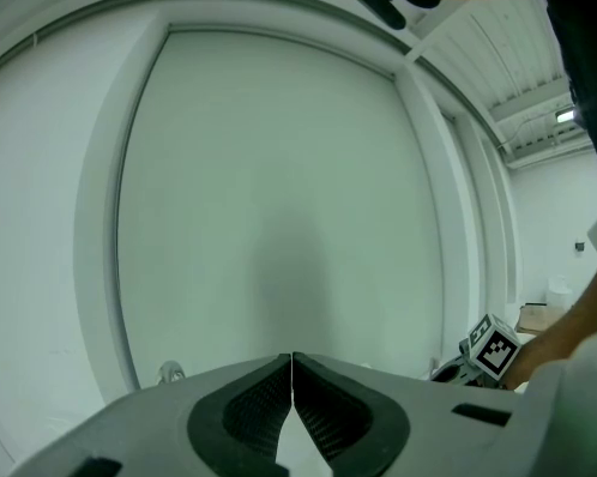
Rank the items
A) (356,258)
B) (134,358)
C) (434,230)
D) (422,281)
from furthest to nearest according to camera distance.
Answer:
(434,230), (422,281), (356,258), (134,358)

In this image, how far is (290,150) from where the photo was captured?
0.675 m

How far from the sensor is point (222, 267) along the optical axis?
0.514 m

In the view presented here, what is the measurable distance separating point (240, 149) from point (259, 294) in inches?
19.93

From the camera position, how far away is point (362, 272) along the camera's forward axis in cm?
70.3

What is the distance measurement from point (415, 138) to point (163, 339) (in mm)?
1693

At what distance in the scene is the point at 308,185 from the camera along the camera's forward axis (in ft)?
2.215

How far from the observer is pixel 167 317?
425mm

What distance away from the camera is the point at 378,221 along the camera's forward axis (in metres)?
0.780

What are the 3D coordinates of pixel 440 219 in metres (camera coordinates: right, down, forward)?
(0.882, -0.137, 0.996)

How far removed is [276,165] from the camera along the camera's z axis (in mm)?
641

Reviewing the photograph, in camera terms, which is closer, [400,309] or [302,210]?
[302,210]

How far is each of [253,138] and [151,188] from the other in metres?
0.394

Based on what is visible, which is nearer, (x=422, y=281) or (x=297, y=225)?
(x=297, y=225)

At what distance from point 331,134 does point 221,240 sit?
2.137 feet

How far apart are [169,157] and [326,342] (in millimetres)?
853

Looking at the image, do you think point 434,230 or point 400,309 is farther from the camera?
point 434,230

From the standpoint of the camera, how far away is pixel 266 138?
64.7 cm

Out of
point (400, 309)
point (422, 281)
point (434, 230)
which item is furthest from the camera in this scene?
point (434, 230)

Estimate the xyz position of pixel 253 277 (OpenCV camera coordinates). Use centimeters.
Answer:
(-14.0, 12.1, 54.4)

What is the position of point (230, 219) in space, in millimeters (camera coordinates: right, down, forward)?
(-212, -62, 549)

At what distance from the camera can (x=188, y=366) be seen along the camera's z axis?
0.416m

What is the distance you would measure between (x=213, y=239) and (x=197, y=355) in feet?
1.216
